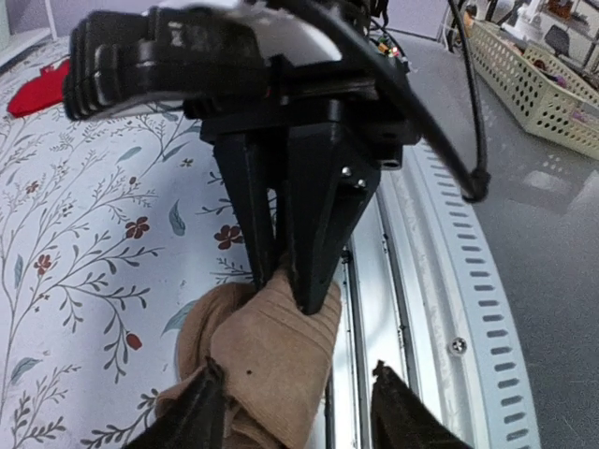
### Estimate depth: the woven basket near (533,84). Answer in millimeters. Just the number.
313

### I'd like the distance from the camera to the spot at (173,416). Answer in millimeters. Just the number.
65

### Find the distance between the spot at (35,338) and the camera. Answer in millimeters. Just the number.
134

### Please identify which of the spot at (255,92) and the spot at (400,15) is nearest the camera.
spot at (255,92)

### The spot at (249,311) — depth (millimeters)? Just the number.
121

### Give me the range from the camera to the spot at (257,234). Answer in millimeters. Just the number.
134

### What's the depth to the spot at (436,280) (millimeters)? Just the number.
188

